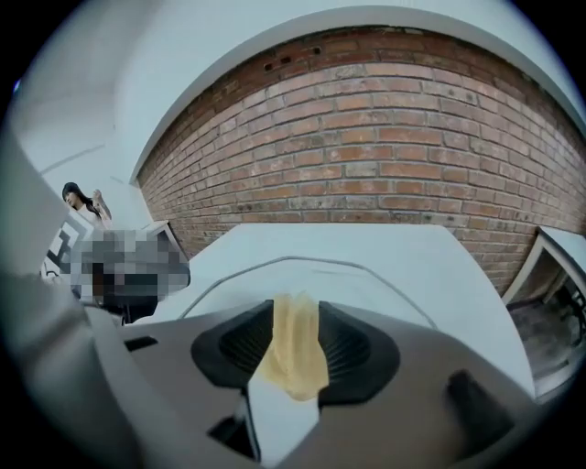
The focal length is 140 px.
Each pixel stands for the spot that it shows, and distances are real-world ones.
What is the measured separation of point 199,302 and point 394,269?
0.424 m

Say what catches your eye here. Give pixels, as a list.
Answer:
- yellow cloth [294, 353]

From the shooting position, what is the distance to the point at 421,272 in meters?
0.219

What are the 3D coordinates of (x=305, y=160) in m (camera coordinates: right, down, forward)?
(0.042, -0.288, 0.501)

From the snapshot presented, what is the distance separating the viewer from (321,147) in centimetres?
45.6

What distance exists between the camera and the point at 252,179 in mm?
632

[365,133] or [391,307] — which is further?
[365,133]

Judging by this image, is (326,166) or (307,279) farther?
(326,166)

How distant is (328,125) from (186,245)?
1704 millimetres

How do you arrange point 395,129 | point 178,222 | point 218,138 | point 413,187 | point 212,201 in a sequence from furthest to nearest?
point 178,222 → point 212,201 → point 218,138 → point 413,187 → point 395,129

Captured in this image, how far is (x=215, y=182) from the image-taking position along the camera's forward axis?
729 millimetres

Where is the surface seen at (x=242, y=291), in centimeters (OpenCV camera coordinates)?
(-11.1, 12.1, 27.1)

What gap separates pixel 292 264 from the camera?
0.326 m

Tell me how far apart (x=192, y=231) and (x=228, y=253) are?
40.06 inches

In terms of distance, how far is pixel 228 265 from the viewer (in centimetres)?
36.1

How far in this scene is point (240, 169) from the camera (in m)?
0.628

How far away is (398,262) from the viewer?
26.0 cm

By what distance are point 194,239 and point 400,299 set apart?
1521 millimetres
